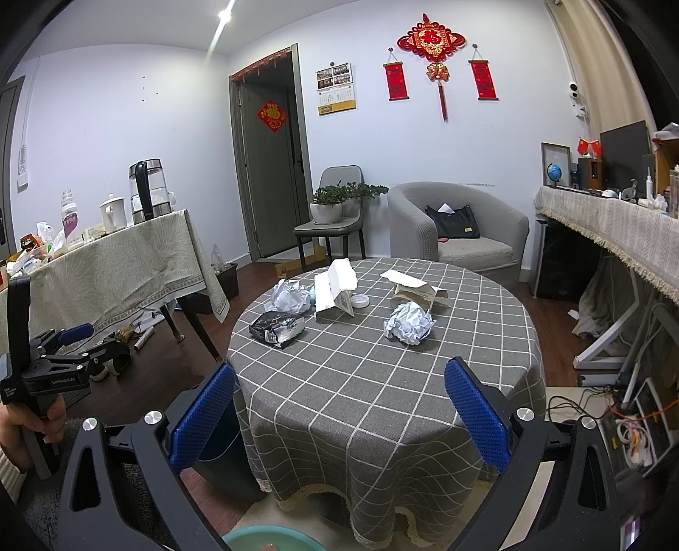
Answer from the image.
Checking: how far is the spot at <297, 213> from my camera right now (meters)? Digits only.
Answer:
2.98
the depth at the spot at <242, 464> (meters)? Digits only.
Answer:
0.45
What's the depth to the spot at <228, 284> (meters)? Digits only.
Answer:
1.77
Depth to the spot at <284, 82>, please. Report lengths in meters. Digits only.
Answer:
2.26
How much is the distance from the spot at <284, 82> to the spot at <482, 255> (meters)? Digits only.
Answer:
2.78
